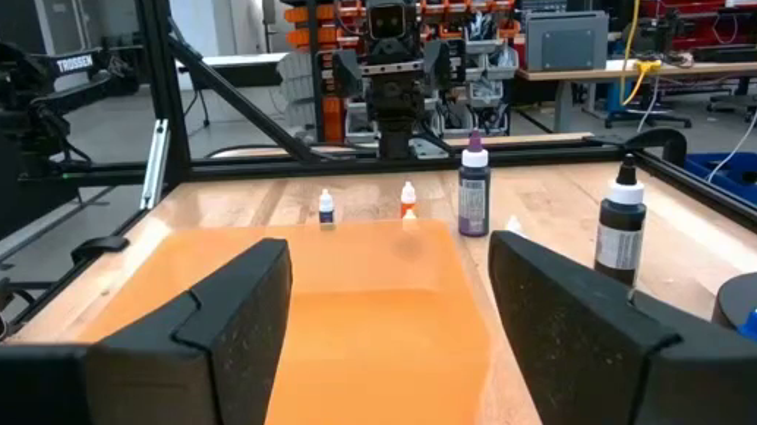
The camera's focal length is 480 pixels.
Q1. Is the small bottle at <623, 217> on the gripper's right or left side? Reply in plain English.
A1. The small bottle at <623, 217>? right.

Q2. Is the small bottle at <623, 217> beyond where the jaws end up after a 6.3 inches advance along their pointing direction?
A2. yes

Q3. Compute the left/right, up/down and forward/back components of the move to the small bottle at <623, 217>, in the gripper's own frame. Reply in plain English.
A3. Move 8.8 inches right, 4.9 inches down and 10.4 inches forward.

